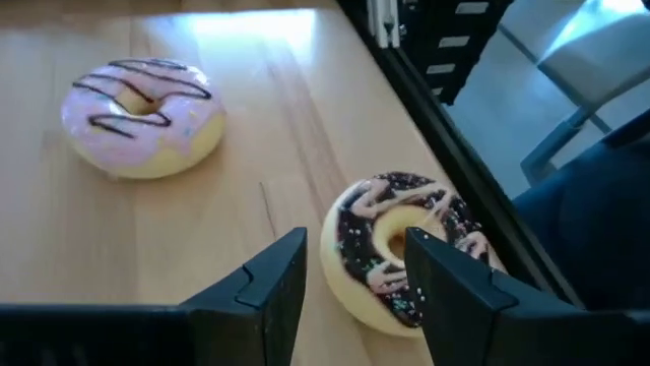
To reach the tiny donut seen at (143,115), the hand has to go left.
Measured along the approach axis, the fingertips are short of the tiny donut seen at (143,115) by 8.5 cm.
